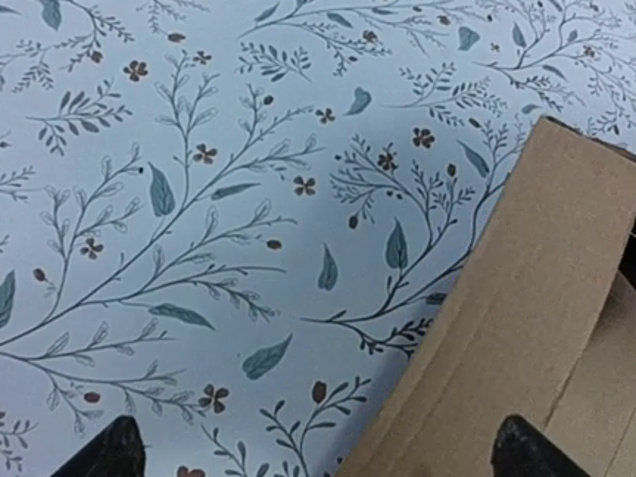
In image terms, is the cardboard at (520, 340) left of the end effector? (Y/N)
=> N.
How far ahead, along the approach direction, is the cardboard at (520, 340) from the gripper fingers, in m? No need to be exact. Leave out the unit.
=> 0.05
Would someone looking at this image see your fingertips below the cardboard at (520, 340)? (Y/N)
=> Y.
